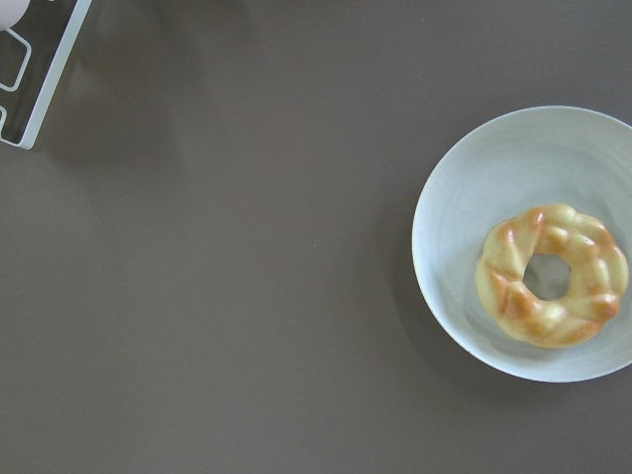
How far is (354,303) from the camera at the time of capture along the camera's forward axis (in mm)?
366

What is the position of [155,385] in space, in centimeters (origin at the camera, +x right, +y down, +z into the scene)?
(-13.1, 12.1, 37.9)

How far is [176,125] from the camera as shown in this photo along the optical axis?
0.386 metres

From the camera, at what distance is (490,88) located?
36.2cm

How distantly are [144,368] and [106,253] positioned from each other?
100 millimetres

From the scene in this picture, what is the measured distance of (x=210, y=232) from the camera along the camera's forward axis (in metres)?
0.380

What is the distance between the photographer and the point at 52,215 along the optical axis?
39.3 centimetres

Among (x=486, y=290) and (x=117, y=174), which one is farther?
(x=117, y=174)

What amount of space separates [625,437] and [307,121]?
1.109 ft

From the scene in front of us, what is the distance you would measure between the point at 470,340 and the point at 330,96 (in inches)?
8.51

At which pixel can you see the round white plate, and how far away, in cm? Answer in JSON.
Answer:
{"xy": [465, 205], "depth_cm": 35.4}

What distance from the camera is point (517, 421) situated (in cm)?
35.0

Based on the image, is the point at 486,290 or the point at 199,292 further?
the point at 199,292

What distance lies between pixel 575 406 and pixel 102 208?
0.402 meters

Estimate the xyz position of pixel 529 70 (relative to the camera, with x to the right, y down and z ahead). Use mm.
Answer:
(164, -128, 359)

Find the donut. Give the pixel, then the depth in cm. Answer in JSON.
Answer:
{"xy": [552, 274], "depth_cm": 34.3}

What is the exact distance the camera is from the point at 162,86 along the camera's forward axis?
1.273 ft

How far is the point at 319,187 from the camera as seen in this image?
372mm

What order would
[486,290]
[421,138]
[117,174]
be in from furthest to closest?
[117,174]
[421,138]
[486,290]
